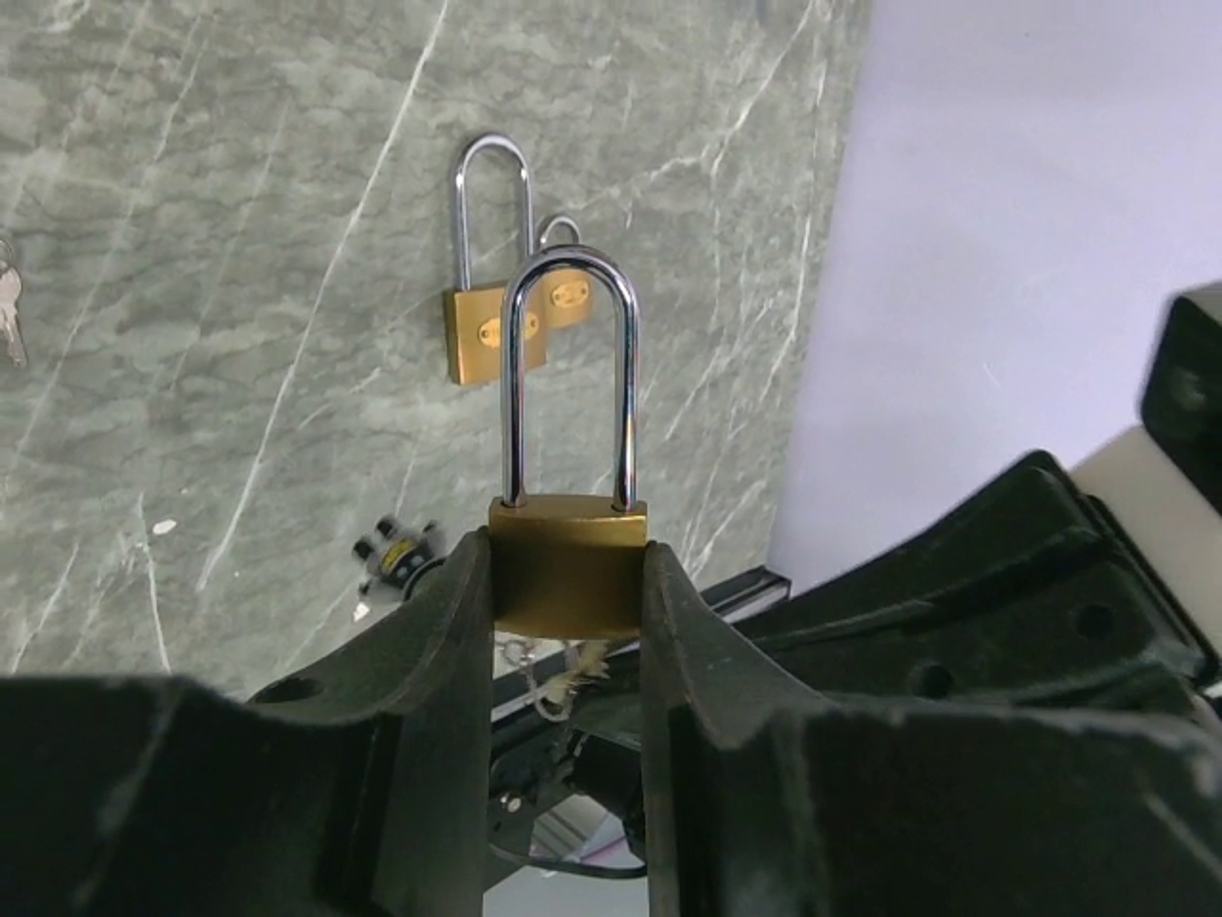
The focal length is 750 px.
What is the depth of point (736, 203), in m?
0.516
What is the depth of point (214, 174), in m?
0.269
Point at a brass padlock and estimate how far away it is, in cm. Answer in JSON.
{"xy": [566, 549], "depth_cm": 13.8}
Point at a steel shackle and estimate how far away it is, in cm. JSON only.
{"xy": [587, 258], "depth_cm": 12.4}
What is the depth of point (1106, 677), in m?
0.143
